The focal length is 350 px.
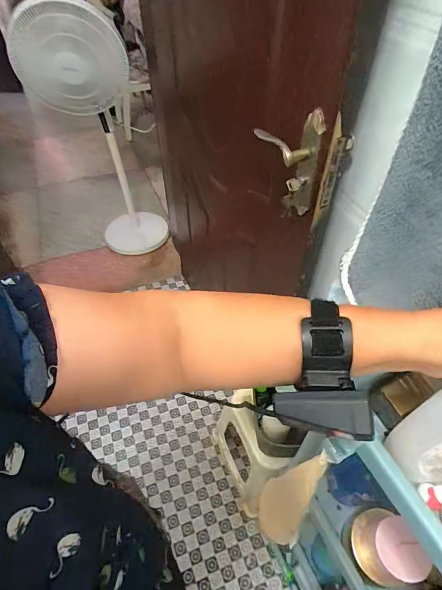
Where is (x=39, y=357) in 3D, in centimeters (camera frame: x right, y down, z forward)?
(-10.2, 3.6, 19.4)

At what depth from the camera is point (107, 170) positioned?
239.6 centimetres

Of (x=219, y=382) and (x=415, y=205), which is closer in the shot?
(x=219, y=382)

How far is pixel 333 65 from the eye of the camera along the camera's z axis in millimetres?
455

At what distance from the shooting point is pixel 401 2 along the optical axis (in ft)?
1.579

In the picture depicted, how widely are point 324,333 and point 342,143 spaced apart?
0.436 metres

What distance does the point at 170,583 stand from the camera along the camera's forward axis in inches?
13.30

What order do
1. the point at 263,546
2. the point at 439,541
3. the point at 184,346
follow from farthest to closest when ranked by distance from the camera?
the point at 263,546 > the point at 439,541 > the point at 184,346

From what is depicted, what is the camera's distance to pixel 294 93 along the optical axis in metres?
0.499

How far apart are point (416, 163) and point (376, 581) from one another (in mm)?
562

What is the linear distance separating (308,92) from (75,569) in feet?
1.907

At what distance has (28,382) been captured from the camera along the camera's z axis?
196 mm

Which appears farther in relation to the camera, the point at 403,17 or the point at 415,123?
the point at 403,17

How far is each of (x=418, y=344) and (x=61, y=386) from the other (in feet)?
0.776

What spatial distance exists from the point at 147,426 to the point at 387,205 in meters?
0.400

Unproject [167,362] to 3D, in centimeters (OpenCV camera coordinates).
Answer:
(-3.9, 4.9, 24.9)

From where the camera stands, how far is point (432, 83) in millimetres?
323

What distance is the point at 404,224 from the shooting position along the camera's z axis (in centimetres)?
37.9

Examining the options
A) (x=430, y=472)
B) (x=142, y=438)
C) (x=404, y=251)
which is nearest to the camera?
(x=430, y=472)

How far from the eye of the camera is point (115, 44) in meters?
1.198

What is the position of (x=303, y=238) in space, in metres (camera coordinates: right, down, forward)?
(0.173, -0.119, 0.727)

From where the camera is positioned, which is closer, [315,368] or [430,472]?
[315,368]

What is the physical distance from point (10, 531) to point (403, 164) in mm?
440
